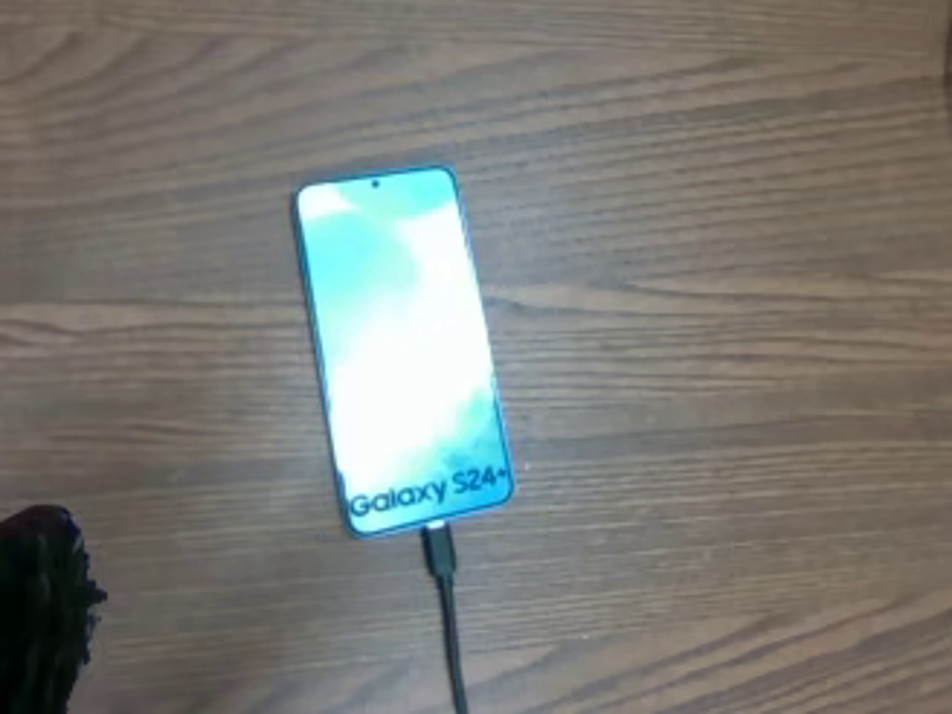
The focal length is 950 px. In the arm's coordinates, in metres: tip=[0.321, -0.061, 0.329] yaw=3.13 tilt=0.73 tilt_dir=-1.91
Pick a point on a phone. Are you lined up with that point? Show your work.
Phone: pixel (384, 239)
Where the gripper would land if lowered straight down: (329, 473)
Error right in the image ≈ 0.018 m
Error up in the image ≈ 0.103 m
Image right, in the arm's axes = (cos(yaw), sin(yaw)) = (cos(3.13), sin(3.13)) = (-1.000, 0.012)
Image up, in the arm's axes = (-sin(yaw), cos(yaw)) = (-0.012, -1.000)
Move = error right × image right + error up × image up = 0.018 × (-1.000, 0.012) + 0.103 × (-0.012, -1.000) = (-0.019, -0.103) m
New position = tip + move = (0.321, -0.061) + (-0.019, -0.103) = (0.302, -0.164) m
Distance to move = √((-0.019)² + (-0.103)²) = 0.105 m
Lined up (within 0.02 m)? 0.105 ≥ 0.02, so no
